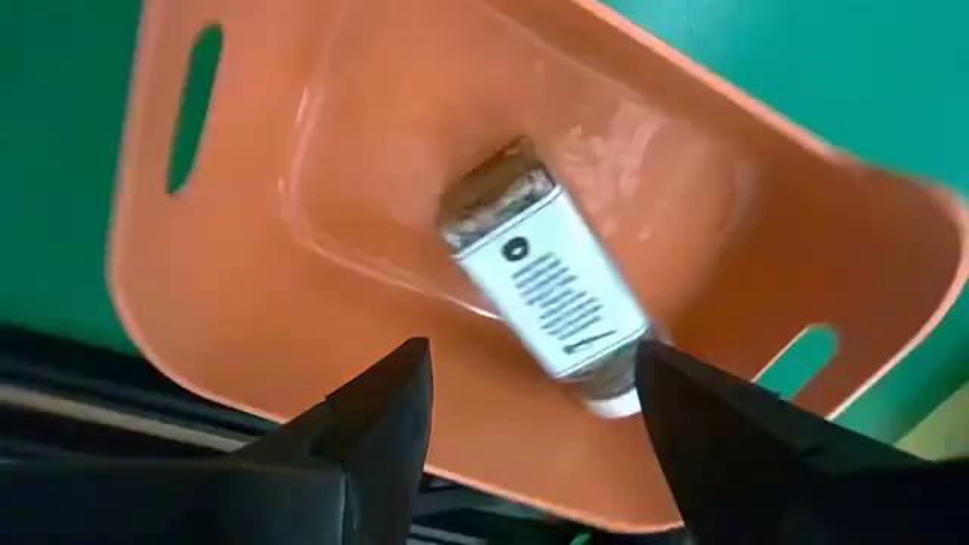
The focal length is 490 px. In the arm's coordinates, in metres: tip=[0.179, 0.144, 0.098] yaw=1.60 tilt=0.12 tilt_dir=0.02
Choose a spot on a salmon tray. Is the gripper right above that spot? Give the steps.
Salmon tray: pixel (227, 273)
Going straight down, the gripper lands at: (525, 253)
Gap right in the picture ≈ -0.098 m
Gap up in the picture ≈ -0.007 m
Picture right, in the arm's axes = (cos(yaw), sin(yaw)) = (cos(1.60), sin(1.60)) = (-0.029, 1.000)
Picture up, in the arm's axes = (-sin(yaw), cos(yaw)) = (-1.000, -0.029)
Move = gap right × picture right + gap up × picture up = -0.098 × (-0.029, 1.000) + (-0.007) × (-1.000, -0.029) = (0.010, -0.098) m
Target = tip + move = (0.179, 0.144) + (0.010, -0.098) = (0.189, 0.046) m
Length of the move = √(0.010² + (-0.098)²) = 0.099 m
Lined up (within 0.02 m)? 0.099 ≥ 0.02, so no
